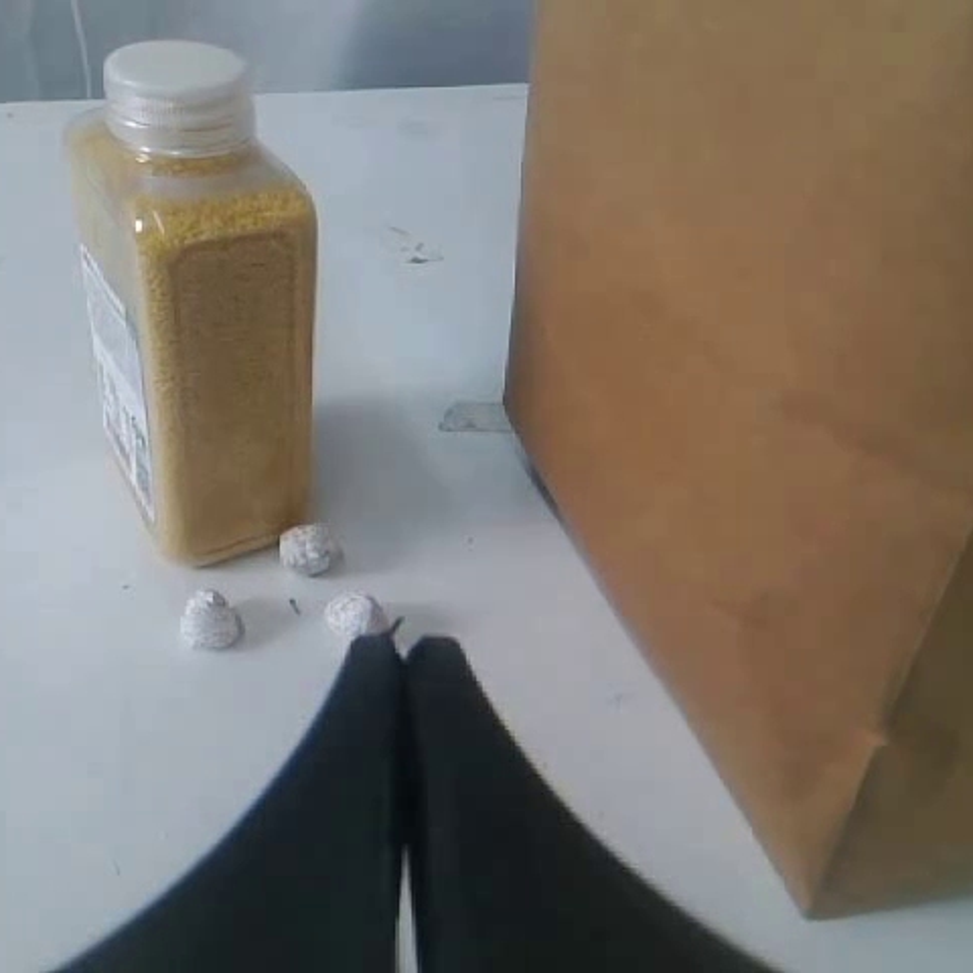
How long is the bottle seen at (x=195, y=221) in centimetres?
=> Estimated 16 cm.
Given the bag seen at (x=775, y=400) and the bottle seen at (x=195, y=221), return the one farther from the camera.
=> Probably the bottle.
